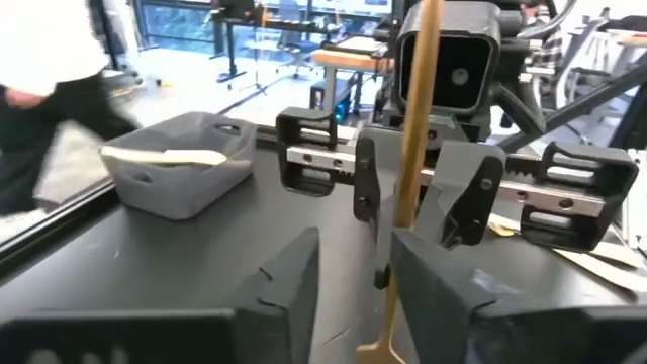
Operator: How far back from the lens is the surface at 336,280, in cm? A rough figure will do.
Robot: 36 centimetres
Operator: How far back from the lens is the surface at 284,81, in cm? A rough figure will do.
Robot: 412 centimetres
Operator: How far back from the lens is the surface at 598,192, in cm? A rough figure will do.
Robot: 16 centimetres
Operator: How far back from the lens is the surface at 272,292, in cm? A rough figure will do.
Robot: 6 centimetres
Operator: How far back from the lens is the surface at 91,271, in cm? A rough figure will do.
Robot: 35 centimetres
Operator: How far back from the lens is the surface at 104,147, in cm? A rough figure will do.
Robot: 43 centimetres
